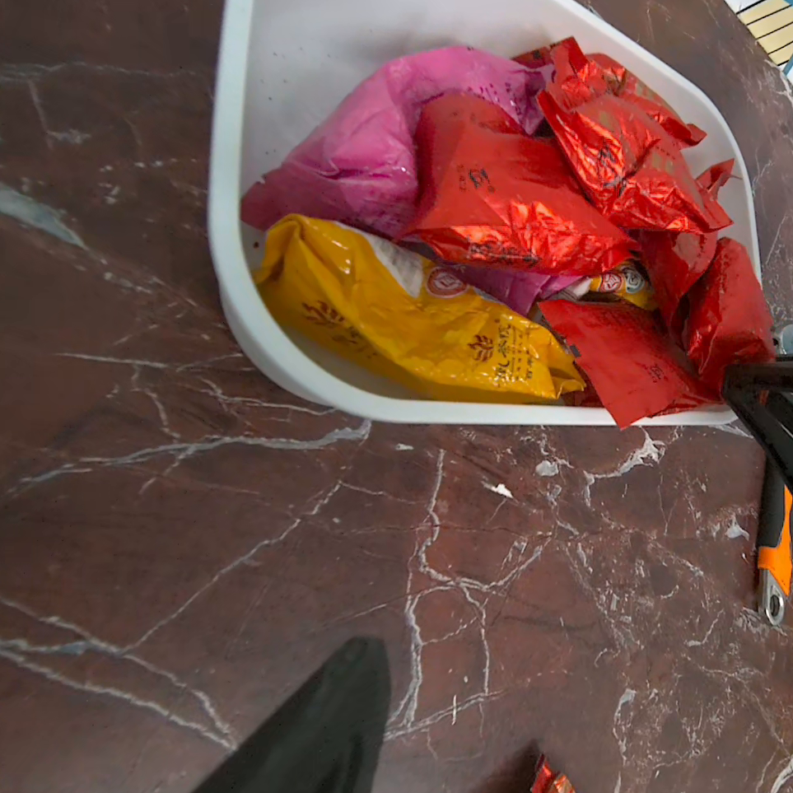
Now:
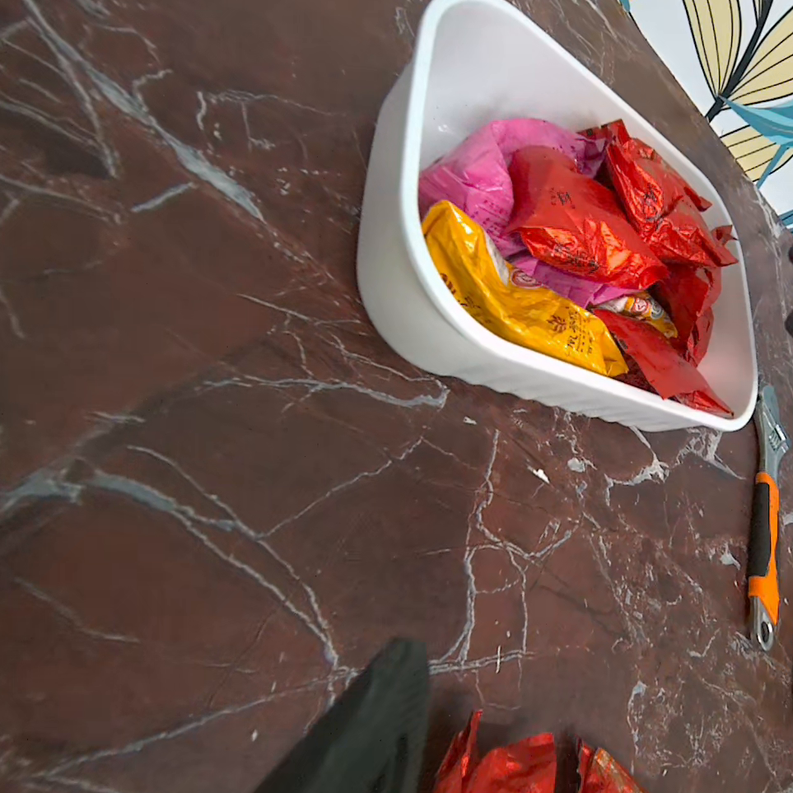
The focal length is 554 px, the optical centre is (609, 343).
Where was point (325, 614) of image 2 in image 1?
[226, 717]
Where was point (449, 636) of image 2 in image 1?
[390, 701]
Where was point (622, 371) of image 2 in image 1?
[576, 388]
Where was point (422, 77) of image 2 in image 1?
[238, 31]
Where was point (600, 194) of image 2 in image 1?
[539, 158]
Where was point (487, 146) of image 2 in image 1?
[374, 107]
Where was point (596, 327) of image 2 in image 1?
[539, 339]
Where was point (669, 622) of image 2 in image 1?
[664, 617]
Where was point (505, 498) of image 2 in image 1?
[455, 528]
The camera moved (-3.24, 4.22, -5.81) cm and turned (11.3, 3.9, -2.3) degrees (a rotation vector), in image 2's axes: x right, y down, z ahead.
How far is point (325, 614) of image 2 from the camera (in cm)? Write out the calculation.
Match in image 1: (226, 717)
Lens distortion: small, but non-square pixels can throw off triangulation
Estimated depth ~ 19.4 cm
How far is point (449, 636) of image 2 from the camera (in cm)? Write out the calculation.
Match in image 1: (390, 701)
Lens distortion: small, but non-square pixels can throw off triangulation
Estimated depth ~ 22.5 cm
